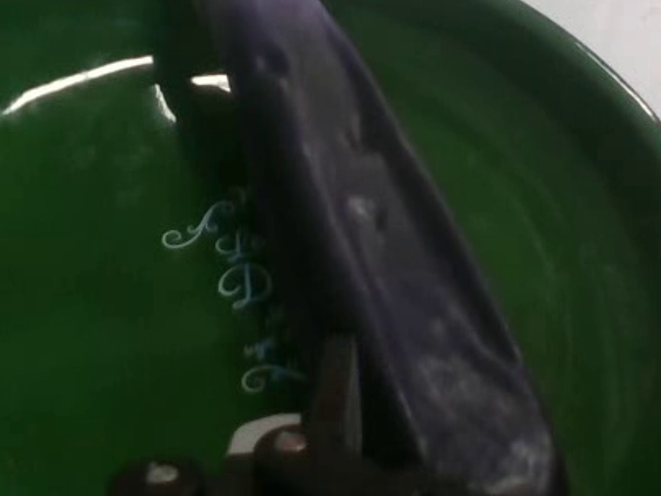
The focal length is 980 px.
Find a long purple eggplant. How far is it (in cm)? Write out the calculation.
Location: (368, 243)
Opposite edges: (273, 245), (423, 167)
Size in the image = √((423 − 273)² + (245 − 167)²) = 169 px
Actual size ≈ 4.0 cm
Depth = focal length × actual size / size in the image = 980 × 4.0 / 169 = 23.2 cm
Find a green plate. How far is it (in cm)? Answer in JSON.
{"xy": [74, 312], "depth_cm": 23.0}
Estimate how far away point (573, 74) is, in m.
0.287
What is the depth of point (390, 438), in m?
0.191
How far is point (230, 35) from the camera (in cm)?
25.0
